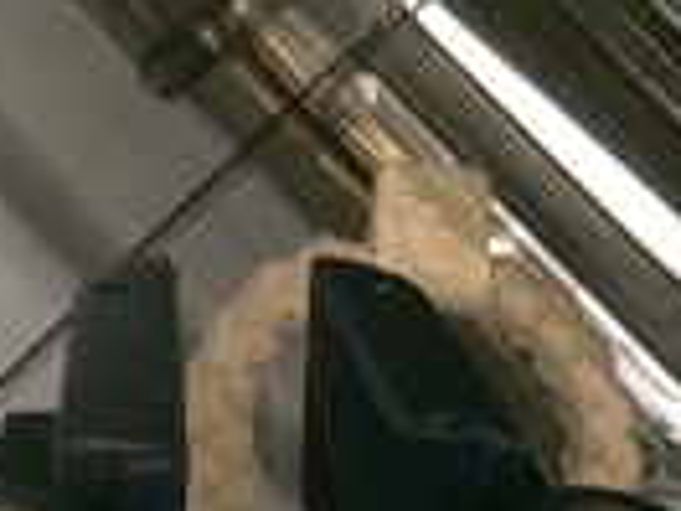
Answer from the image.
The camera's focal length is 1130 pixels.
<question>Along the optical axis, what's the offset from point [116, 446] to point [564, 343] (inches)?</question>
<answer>1.7</answer>
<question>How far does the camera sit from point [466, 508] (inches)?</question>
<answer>3.0</answer>
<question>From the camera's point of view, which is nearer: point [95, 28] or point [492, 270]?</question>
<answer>point [492, 270]</answer>
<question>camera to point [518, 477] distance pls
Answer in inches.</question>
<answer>3.1</answer>
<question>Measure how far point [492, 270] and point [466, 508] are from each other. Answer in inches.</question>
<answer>1.8</answer>
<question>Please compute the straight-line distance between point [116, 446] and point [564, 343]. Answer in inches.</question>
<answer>2.3</answer>
